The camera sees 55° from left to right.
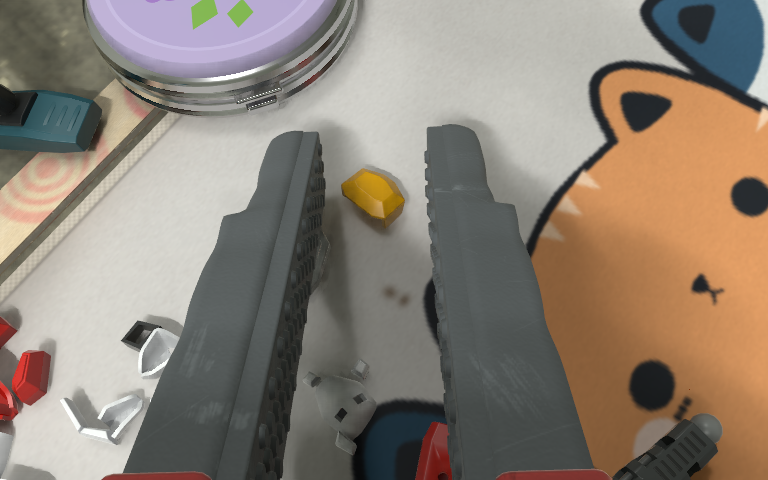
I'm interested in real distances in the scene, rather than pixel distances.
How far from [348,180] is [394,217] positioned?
0.01 meters

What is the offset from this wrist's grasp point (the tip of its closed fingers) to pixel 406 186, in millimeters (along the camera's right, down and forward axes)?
(8, 5, 10)

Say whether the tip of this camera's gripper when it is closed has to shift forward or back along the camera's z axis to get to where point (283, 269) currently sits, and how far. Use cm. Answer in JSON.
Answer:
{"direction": "back", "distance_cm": 5.2}

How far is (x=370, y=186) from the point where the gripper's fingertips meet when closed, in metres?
0.006

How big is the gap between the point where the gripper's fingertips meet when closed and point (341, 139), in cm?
2.1

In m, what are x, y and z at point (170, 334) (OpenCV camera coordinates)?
(-0.047, 0.021, 0.159)

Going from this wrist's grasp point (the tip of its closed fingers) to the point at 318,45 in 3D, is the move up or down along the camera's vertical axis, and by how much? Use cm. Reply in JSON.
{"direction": "up", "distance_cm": 3.0}

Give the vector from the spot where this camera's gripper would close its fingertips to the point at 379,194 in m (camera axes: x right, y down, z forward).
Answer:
(0.001, 0.007, 0.001)

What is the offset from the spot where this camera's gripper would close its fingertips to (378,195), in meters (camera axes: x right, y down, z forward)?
(0.001, 0.008, 0.000)

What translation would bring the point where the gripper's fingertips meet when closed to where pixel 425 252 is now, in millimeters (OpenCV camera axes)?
(12, 21, 2)

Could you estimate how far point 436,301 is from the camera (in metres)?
0.12

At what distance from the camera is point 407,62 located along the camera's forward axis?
19.4cm

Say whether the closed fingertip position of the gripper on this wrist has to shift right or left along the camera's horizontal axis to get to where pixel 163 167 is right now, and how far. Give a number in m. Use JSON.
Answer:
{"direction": "left", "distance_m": 0.053}

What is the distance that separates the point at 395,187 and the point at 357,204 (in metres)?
0.01

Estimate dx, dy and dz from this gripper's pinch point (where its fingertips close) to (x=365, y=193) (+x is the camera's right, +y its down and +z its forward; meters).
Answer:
(-0.002, 0.007, 0.001)

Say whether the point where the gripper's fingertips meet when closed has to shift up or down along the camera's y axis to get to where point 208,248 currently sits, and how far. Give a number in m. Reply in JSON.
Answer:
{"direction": "down", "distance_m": 0.020}

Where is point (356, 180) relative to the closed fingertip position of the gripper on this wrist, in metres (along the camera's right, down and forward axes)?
(-0.004, 0.004, 0.002)

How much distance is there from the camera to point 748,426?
0.15 m

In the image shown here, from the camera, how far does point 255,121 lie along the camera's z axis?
0.617 ft
